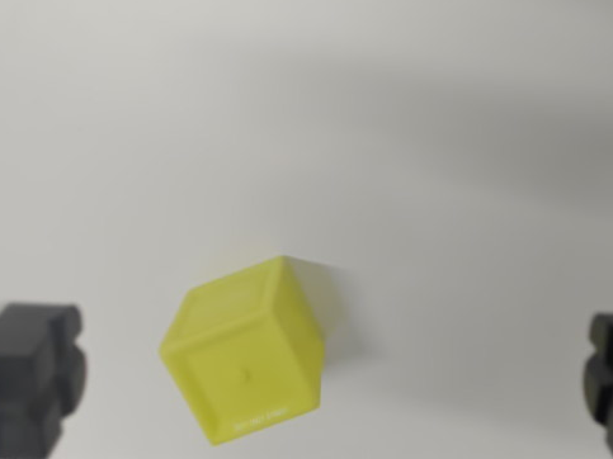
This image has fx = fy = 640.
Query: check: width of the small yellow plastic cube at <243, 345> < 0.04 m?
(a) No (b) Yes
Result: a
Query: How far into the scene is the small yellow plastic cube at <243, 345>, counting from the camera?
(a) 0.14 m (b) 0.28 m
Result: b
